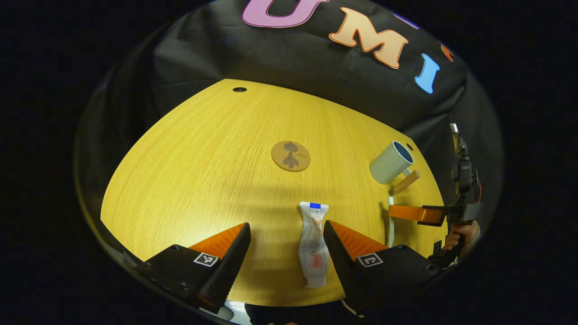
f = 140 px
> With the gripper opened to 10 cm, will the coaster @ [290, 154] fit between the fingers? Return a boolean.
true
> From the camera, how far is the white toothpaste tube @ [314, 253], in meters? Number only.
0.162
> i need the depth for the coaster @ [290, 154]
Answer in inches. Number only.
11.5
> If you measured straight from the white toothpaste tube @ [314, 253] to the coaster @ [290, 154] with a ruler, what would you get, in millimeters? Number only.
210
